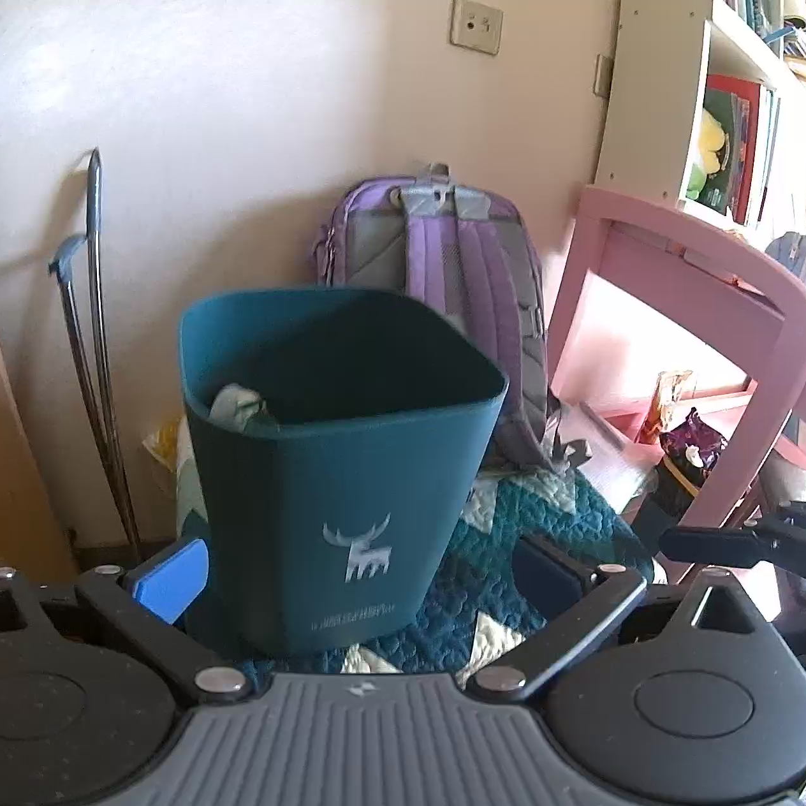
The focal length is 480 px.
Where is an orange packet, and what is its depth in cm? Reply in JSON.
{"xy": [669, 398], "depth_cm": 98.6}
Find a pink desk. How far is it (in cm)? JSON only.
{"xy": [703, 254], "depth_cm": 51.7}
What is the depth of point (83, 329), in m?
0.58
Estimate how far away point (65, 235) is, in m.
0.53
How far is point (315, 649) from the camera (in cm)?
42.2
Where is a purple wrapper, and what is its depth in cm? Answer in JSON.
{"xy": [691, 439], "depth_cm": 92.6}
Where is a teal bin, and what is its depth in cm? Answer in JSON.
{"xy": [346, 446], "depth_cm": 26.7}
